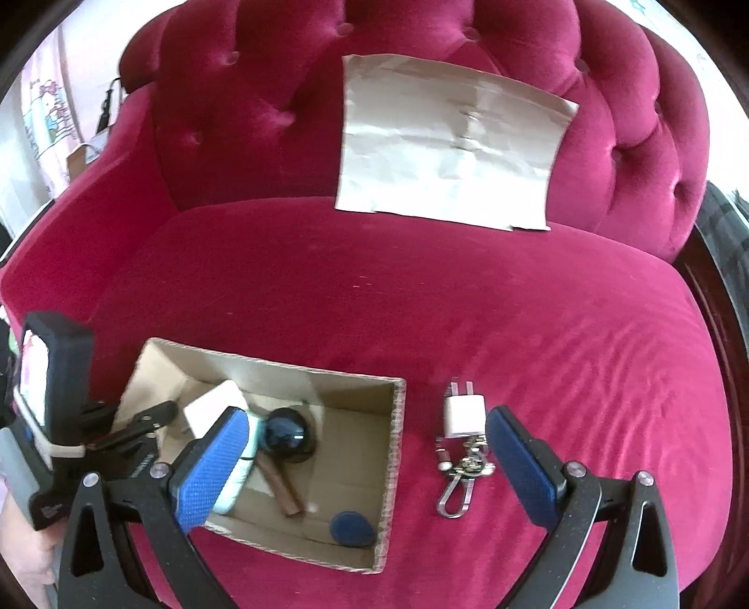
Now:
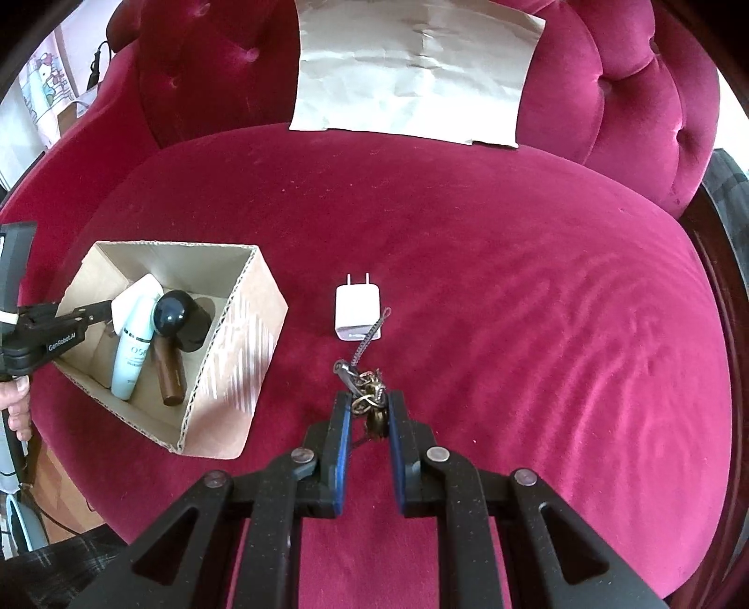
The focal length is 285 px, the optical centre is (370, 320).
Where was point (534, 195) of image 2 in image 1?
[568, 279]
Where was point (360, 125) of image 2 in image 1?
[408, 209]
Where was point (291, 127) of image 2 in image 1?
[337, 206]
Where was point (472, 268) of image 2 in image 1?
[536, 362]
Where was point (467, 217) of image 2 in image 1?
[524, 312]
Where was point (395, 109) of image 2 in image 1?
[440, 192]
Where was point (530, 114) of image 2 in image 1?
[555, 192]
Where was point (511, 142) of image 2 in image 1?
[543, 225]
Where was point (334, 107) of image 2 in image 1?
[381, 188]
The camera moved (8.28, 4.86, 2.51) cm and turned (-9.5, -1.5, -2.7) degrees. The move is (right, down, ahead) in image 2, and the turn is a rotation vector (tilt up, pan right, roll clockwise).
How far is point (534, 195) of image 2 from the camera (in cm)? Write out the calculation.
In image 1: (568, 279)
Lens distortion: too large to triangulate
Estimated depth ≈ 24.9 cm
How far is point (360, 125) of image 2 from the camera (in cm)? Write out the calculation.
In image 1: (408, 209)
Lens distortion: too large to triangulate
Estimated depth ≈ 30.6 cm
